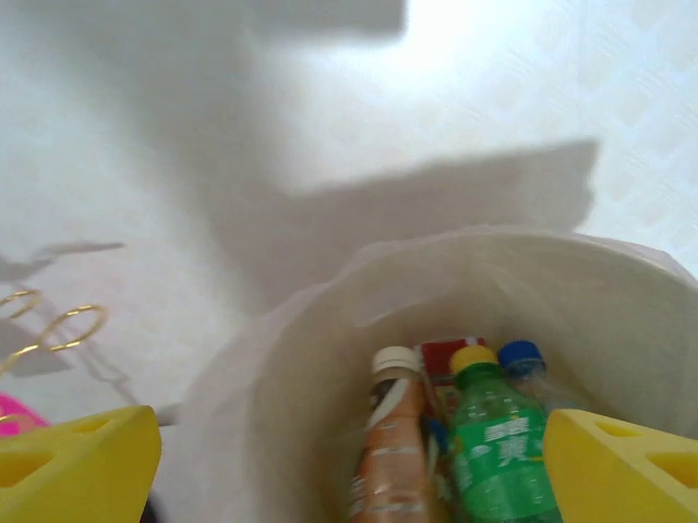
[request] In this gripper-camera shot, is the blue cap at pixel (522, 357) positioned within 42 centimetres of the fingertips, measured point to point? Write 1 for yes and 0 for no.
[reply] 1
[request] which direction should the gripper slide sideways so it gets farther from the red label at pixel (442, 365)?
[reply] Left
